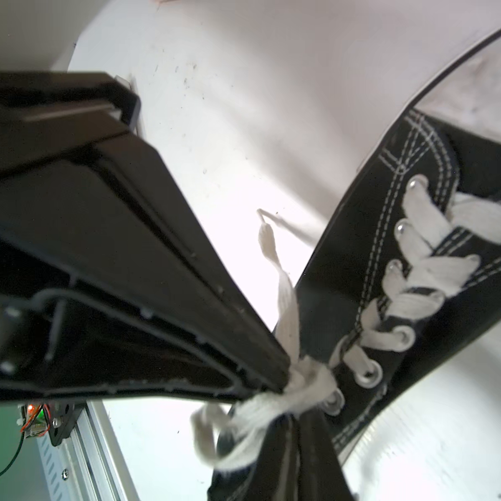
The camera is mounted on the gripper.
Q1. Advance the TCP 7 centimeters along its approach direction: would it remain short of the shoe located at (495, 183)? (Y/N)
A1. N

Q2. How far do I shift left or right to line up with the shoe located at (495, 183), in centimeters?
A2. right 6.7 centimeters

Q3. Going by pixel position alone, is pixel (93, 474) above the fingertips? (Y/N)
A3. N

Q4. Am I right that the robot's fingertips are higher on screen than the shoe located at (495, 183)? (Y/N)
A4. N

